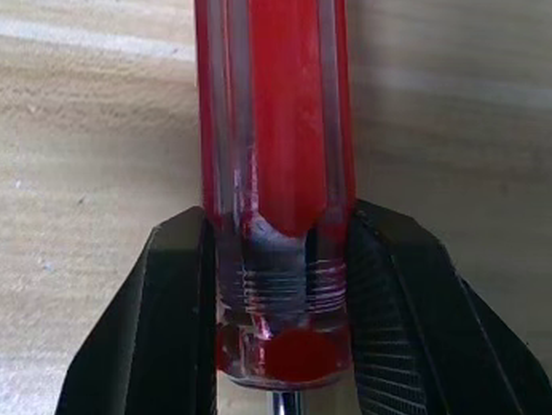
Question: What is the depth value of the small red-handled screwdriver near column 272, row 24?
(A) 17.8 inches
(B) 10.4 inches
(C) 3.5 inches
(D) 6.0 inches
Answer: (C) 3.5 inches

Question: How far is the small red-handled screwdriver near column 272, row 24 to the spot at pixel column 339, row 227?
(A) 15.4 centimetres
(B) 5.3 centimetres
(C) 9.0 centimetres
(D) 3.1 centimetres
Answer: (D) 3.1 centimetres

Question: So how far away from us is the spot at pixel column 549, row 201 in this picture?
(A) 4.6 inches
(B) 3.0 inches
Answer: (A) 4.6 inches

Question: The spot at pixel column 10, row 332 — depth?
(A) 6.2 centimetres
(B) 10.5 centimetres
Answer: (B) 10.5 centimetres

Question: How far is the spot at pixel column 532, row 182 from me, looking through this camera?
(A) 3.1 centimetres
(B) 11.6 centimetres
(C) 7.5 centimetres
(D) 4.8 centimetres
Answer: (B) 11.6 centimetres

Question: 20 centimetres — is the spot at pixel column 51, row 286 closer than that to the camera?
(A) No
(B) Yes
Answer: (B) Yes

